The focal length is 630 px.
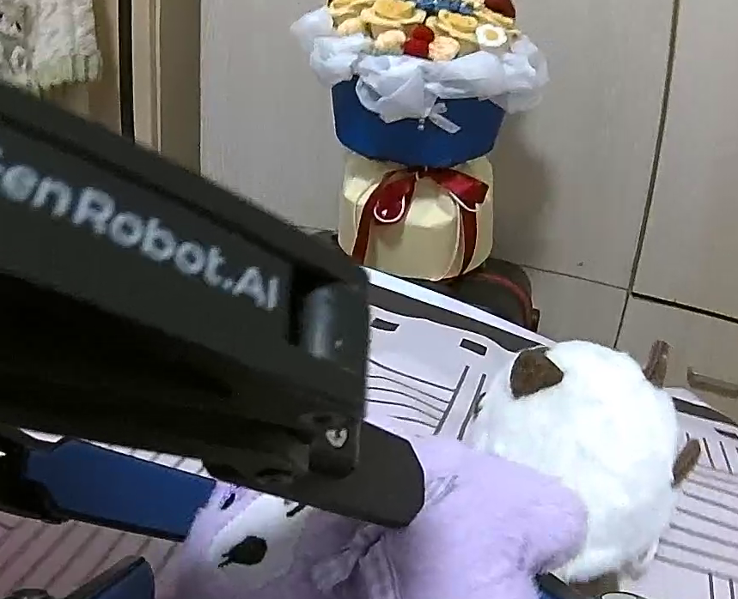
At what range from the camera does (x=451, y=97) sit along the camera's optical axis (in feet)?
2.09

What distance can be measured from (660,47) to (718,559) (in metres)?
0.76

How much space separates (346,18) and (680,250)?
55.9 cm

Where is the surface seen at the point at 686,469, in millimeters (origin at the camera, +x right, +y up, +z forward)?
(109, -53, 193)

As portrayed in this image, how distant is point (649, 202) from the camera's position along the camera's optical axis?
2.793ft

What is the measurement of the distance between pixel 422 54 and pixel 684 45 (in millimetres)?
409

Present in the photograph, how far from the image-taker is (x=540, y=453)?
0.621 feet

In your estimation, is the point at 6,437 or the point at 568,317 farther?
the point at 568,317

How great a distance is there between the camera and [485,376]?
13.29 inches

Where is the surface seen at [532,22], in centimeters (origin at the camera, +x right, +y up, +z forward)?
(22.7, 39.2, 81.3)

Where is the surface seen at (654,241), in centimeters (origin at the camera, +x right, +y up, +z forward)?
(41.3, 9.8, 86.9)

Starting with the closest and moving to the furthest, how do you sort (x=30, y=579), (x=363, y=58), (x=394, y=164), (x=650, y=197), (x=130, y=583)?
1. (x=130, y=583)
2. (x=30, y=579)
3. (x=363, y=58)
4. (x=394, y=164)
5. (x=650, y=197)

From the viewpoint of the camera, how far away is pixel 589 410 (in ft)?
0.61

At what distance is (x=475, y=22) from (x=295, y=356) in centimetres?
66.4

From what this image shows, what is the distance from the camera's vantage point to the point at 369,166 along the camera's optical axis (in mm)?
758

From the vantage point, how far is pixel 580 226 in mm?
897

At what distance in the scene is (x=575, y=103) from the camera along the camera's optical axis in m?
0.84

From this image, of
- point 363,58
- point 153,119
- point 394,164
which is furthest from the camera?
point 153,119

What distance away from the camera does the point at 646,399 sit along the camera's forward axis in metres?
0.20

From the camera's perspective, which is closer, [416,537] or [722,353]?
[416,537]

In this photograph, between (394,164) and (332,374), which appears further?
(394,164)

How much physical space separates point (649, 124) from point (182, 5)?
2.811 ft

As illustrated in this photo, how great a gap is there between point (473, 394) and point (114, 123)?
1.11 metres
